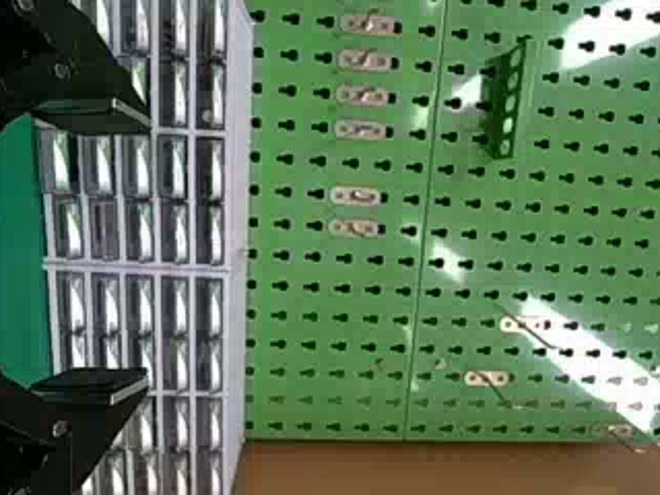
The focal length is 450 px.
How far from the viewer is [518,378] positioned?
0.845 metres

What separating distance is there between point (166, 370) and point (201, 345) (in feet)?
0.189

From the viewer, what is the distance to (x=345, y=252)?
0.785 metres

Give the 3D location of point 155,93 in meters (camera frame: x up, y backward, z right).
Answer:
(0.191, -0.561, -0.216)

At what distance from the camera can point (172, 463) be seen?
650mm

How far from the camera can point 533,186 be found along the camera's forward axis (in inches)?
30.41

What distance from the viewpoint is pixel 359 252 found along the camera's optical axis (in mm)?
787

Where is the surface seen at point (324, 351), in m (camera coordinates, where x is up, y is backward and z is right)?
(-0.192, -0.821, -0.009)

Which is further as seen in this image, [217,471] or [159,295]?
[217,471]

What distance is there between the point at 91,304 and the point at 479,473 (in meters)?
0.703

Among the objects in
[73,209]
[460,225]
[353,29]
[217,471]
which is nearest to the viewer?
[73,209]

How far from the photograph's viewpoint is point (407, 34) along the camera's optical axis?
0.722 meters

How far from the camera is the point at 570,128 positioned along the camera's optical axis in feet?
2.479

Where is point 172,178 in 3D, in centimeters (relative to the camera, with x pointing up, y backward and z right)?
(8.8, -57.5, -20.0)

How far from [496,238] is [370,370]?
0.337m

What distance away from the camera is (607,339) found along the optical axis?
2.742ft

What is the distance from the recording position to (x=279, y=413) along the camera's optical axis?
2.761 ft

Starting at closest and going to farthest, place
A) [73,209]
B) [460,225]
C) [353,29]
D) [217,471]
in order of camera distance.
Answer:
[73,209] → [217,471] → [353,29] → [460,225]

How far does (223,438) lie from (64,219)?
371 mm

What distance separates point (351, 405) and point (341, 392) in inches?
1.31

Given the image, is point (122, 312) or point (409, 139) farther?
point (409, 139)

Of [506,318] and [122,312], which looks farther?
[506,318]

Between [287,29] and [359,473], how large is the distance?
764mm
